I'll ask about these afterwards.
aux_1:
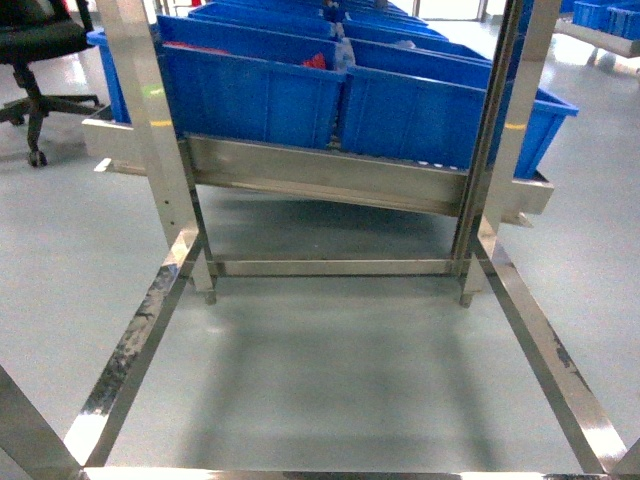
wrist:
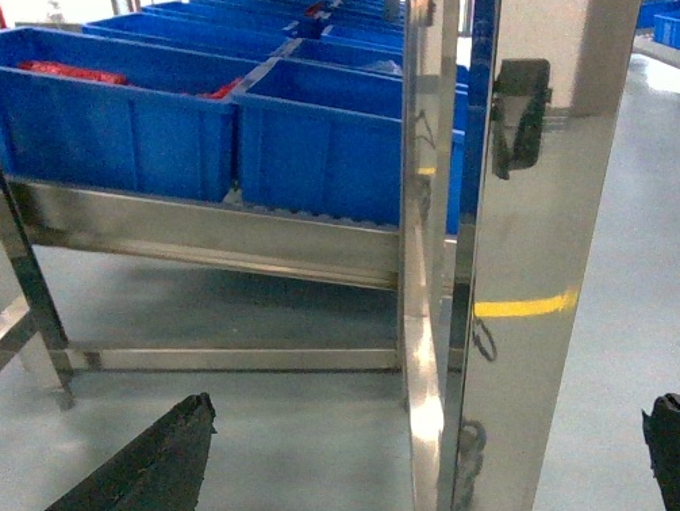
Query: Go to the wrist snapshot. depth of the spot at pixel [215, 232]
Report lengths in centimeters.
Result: Along the camera's viewing axis, the spot at pixel [215, 232] is 86cm out.
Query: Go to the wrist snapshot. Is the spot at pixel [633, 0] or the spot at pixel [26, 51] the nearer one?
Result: Looking at the spot at pixel [633, 0] and the spot at pixel [26, 51], what sits nearer the lens is the spot at pixel [633, 0].
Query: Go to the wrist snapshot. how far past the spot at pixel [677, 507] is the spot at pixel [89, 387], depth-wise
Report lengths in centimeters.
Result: Behind the spot at pixel [677, 507], at a greater camera distance, sits the spot at pixel [89, 387], by 87cm.
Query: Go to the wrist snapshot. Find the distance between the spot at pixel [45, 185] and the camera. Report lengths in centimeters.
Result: From the lens, the spot at pixel [45, 185] is about 84cm away.
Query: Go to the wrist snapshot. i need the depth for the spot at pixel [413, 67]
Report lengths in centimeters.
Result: From where the picture was taken, the spot at pixel [413, 67] is about 66cm away.
